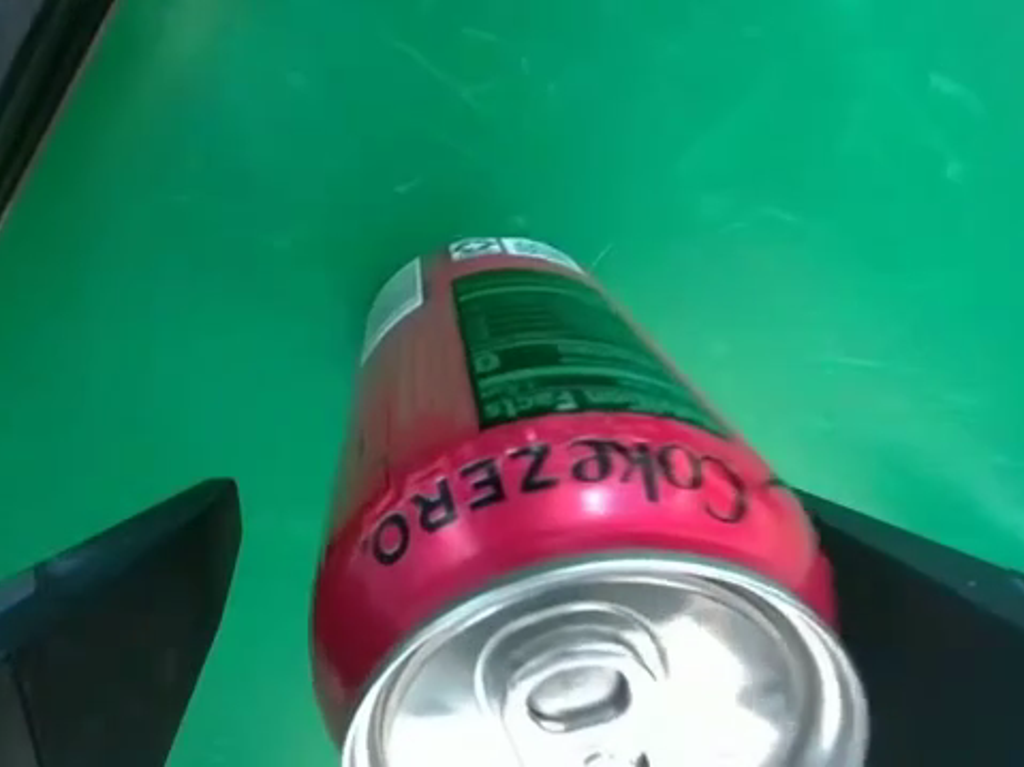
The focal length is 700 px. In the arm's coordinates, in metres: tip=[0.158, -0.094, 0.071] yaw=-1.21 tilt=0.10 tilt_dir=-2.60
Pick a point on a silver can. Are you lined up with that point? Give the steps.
Silver can: at (629, 659)
Where the gripper would land: (497, 510)
Error right in the image ≈ 0.009 m
Error up in the image ≈ 0.008 m (as if seen from straight overhead; perspective puts the point's pixel below the landing spot)
Image right, in the arm's axes = (cos(yaw), sin(yaw)) = (cos(-1.21), sin(-1.21)) = (0.353, -0.936)
Image up, in the arm's axes = (-sin(yaw), cos(yaw)) = (0.936, 0.353)
Move = error right × image right + error up × image up = 0.009 × (0.353, -0.936) + 0.008 × (0.936, 0.353) = (0.011, -0.006) m
New position = tip + move = (0.158, -0.094) + (0.011, -0.006) = (0.169, -0.100) m
Distance to move = √(0.011² + (-0.006)²) = 0.013 m
Lined up (within 0.02 m)? 0.013 < 0.02, so yes
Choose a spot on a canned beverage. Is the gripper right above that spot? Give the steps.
Canned beverage: at (567, 520)
Where the gripper would land: (497, 510)
Error right in the image ≈ 0.003 m
Error up in the image ≈ 0.024 m
Image right, in the arm's axes = (cos(yaw), sin(yaw)) = (cos(-1.21), sin(-1.21)) = (0.353, -0.936)
Image up, in the arm's axes = (-sin(yaw), cos(yaw)) = (0.936, 0.353)
Move = error right × image right + error up × image up = 0.003 × (0.353, -0.936) + 0.024 × (0.936, 0.353) = (0.024, 0.006) m
New position = tip + move = (0.158, -0.094) + (0.024, 0.006) = (0.182, -0.088) m
Distance to move = √(0.024² + 0.006²) = 0.025 m
Lined up (within 0.02 m)? 0.025 ≥ 0.02, so no
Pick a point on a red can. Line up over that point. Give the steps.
Red can: at (539, 454)
Where the gripper would land: (497, 510)
Error right in the image ≈ 0.001 m
Error up in the image ≈ 0.028 m
Image right, in the arm's axes = (cos(yaw), sin(yaw)) = (cos(-1.21), sin(-1.21)) = (0.353, -0.936)
Image up, in the arm's axes = (-sin(yaw), cos(yaw)) = (0.936, 0.353)
Move = error right × image right + error up × image up = 0.001 × (0.353, -0.936) + 0.028 × (0.936, 0.353) = (0.027, 0.009) m
New position = tip + move = (0.158, -0.094) + (0.027, 0.009) = (0.185, -0.085) m
Distance to move = √(0.027² + 0.009²) = 0.028 m
Lined up already (within 0.02 m)? 0.028 ≥ 0.02, so no
